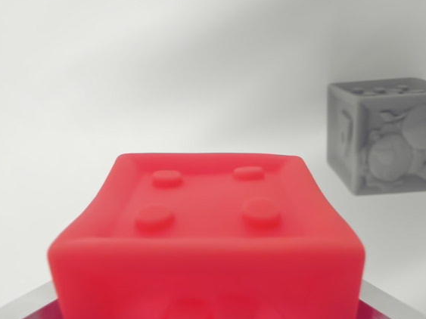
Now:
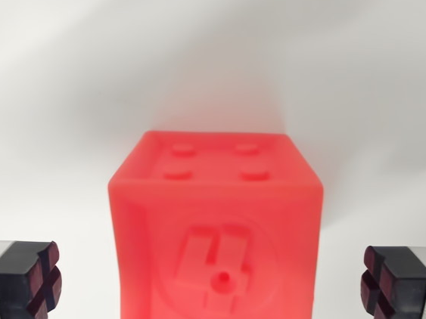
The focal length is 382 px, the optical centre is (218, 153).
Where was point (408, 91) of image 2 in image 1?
[147, 82]
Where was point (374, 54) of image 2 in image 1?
[126, 59]
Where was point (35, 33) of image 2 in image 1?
out of view
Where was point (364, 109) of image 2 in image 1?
[124, 90]
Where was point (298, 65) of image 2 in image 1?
[84, 61]
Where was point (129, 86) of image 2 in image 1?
out of view
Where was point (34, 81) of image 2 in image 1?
out of view
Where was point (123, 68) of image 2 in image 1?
out of view
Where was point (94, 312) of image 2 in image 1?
out of view
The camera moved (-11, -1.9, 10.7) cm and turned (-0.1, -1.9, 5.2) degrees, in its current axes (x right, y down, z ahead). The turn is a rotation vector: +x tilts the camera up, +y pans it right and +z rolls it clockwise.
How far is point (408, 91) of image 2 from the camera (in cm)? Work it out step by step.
Same point in image 1: (147, 82)
Lens distortion: small
Corrected for the turn = (147, 82) rotated by (0.1, 1.9, -5.2) degrees = (154, 88)
Parallax in x = 154 − 408 = -254 px
Pixels from centre = 154 − 218 = -64 px
Depth = (focal length × move right − pixels from centre × move ahead) ÷ parallax = (382 × (-11) − (-64) × 10.7) ÷ (-254) = (-4202 − (-684.8)) ÷ (-254) = -3517.2 ÷ (-254) = 13.8 cm
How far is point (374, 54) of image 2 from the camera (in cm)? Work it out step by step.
Same point in image 1: (126, 59)
Lens distortion: small
Corrected for the turn = (126, 59) rotated by (0.1, 1.9, -5.2) degrees = (131, 67)
Parallax in x = 131 − 374 = -243 px
Pixels from centre = 131 − 218 = -87 px
Depth = (focal length × move right − pixels from centre × move ahead) ÷ parallax = (382 × (-11) − (-87) × 10.7) ÷ (-243) = (-4202 − (-930.9)) ÷ (-243) = -3271.1 ÷ (-243) = 13.5 cm
